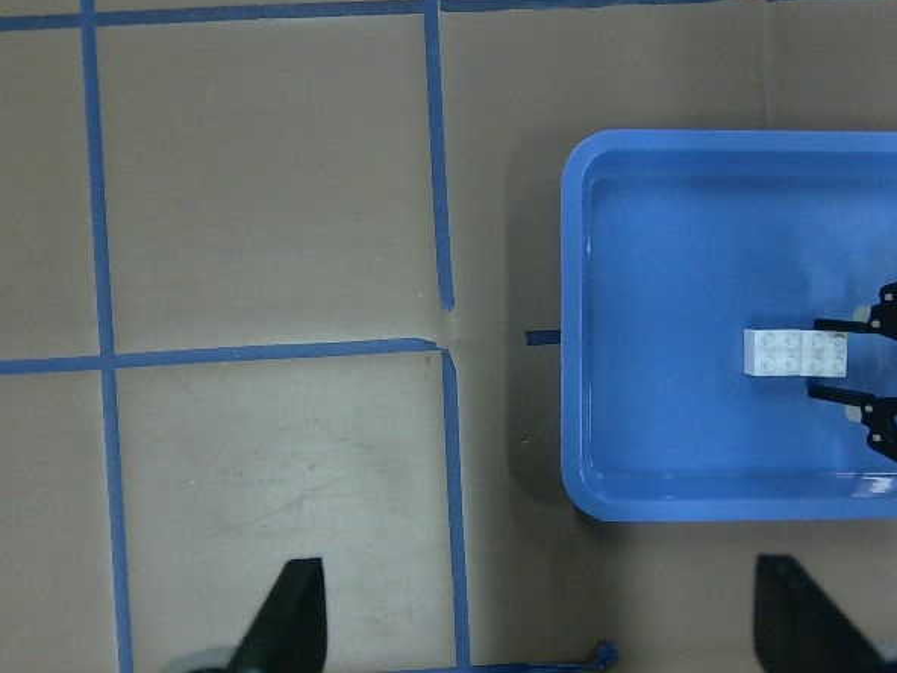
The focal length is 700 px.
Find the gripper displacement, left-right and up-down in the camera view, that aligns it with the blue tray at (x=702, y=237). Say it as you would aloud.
right by fourteen centimetres, then up by seven centimetres
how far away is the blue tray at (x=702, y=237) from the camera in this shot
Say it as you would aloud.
fifty-one centimetres
